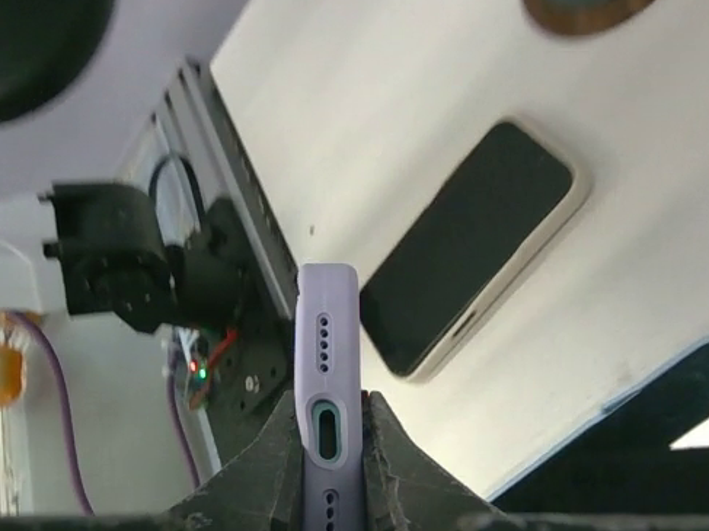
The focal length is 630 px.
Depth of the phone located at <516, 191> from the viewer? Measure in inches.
12.7 inches.
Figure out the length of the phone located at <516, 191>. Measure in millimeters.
147 millimeters.
